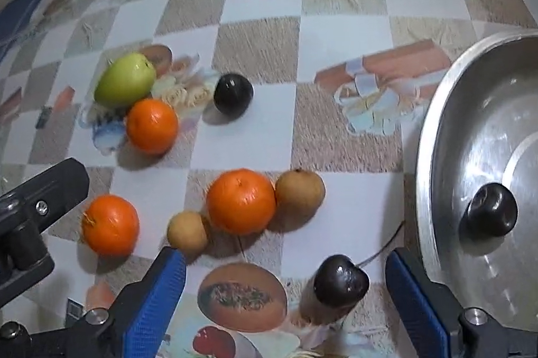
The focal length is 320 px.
Input: Should the camera pan right to bring the steel plate at (532,112) to the centre of the shot?
Output: Yes.
Input: Moving the steel plate at (532,112) away from the photo's centre by pushing: which side is the pusher on, right or left?
Output: Left.
